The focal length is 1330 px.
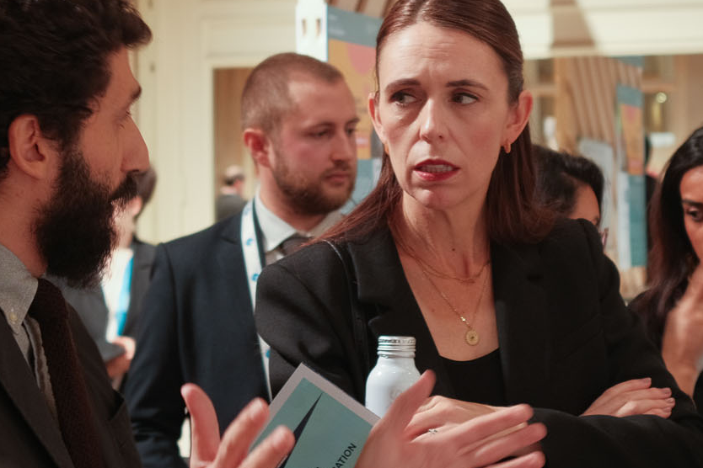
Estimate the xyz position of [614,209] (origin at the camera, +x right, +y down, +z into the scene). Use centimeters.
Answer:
(122, -12, 610)

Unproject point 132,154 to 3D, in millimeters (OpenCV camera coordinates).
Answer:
(-287, -106, 1763)

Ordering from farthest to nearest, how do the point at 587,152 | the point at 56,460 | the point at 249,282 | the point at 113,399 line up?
the point at 587,152 → the point at 249,282 → the point at 113,399 → the point at 56,460

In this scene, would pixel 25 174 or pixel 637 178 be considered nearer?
pixel 25 174

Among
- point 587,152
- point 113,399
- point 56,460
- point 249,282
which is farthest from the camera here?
point 587,152

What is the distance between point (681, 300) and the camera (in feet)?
9.67

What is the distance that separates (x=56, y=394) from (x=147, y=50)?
17.1 ft

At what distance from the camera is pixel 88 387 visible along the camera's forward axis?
5.60ft

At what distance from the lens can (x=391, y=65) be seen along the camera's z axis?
1.99 metres

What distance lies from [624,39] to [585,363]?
4.60 meters

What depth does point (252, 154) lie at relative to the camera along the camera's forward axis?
359 cm

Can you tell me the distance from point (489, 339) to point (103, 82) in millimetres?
688

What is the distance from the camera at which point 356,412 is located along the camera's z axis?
1.57m

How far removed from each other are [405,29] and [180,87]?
4963 millimetres

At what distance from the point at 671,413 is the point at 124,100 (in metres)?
0.92

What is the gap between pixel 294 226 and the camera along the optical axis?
3.38 meters

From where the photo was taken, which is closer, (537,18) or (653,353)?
(653,353)

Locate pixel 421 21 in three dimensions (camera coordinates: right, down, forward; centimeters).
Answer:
(11, -32, 198)

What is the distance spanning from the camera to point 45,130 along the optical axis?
160cm

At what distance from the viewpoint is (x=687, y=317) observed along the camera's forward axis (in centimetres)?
289

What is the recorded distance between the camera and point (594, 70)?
6.33 meters

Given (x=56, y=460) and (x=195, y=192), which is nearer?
(x=56, y=460)

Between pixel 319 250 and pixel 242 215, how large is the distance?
1.43 metres
